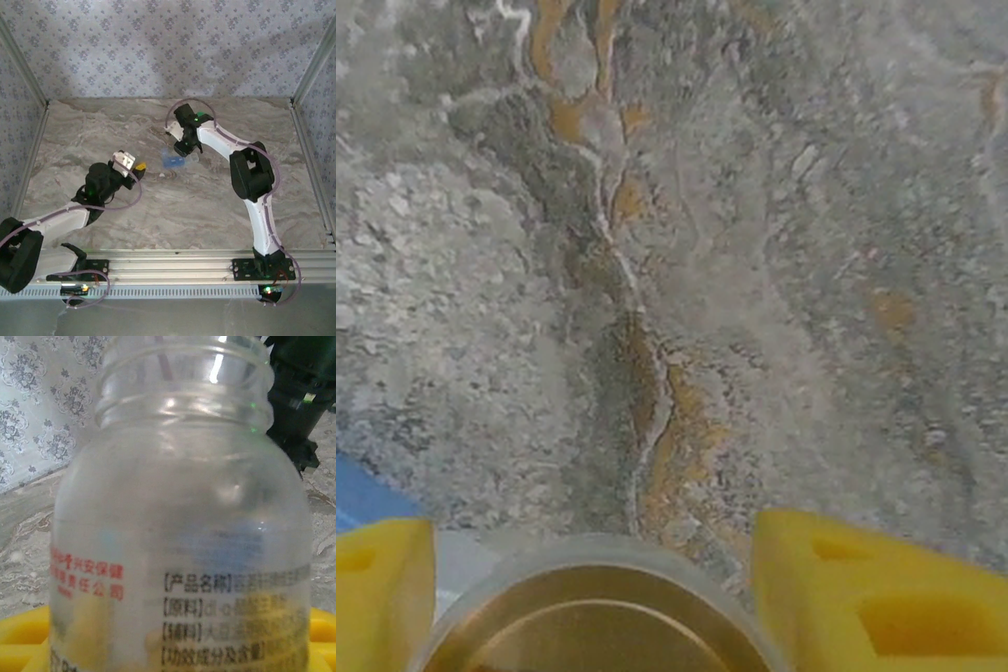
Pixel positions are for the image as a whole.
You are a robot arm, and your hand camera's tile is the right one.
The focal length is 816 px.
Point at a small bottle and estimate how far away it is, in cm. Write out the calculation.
Position in the image: (591, 662)
Endpoints: (428, 639), (767, 639)
Apparent span = 767 - 428 = 339 px
True span ≈ 3.1 cm
Depth = focal length × true span / apparent span = 816 × 3.1 / 339 = 7.5 cm
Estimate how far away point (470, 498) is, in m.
0.128
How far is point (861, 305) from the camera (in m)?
0.134
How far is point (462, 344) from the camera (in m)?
0.125
